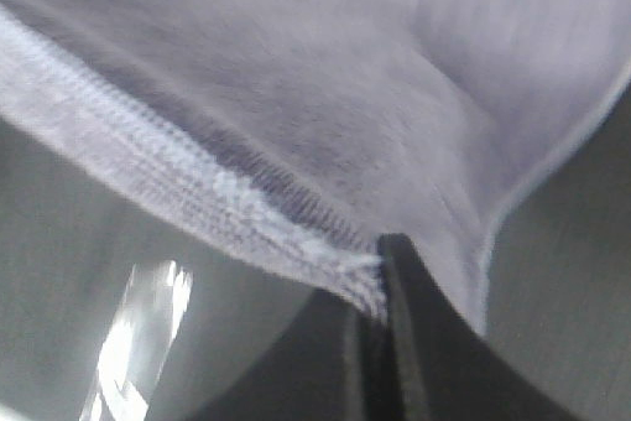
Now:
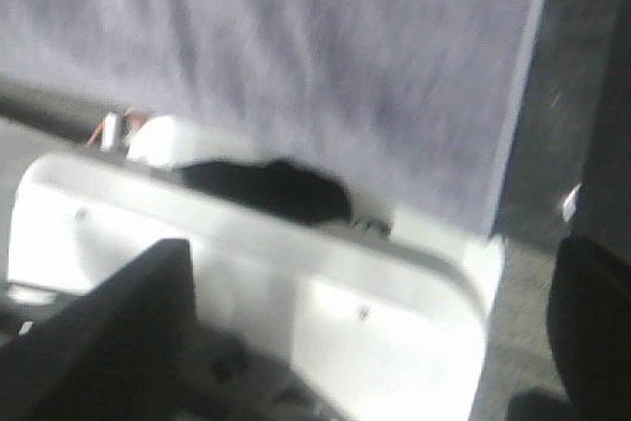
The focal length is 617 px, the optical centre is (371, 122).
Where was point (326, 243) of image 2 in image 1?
out of view
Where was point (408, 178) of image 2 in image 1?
out of view
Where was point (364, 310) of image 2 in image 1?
out of view
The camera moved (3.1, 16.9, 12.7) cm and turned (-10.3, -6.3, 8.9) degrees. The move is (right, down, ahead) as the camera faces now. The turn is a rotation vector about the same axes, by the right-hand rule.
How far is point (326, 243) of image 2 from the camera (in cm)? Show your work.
Same point in image 1: out of view, so can't triangulate
Estimated depth ≈ 58.1 cm
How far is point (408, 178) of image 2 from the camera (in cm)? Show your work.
Same point in image 1: out of view, so can't triangulate
Estimated depth ≈ 30.6 cm
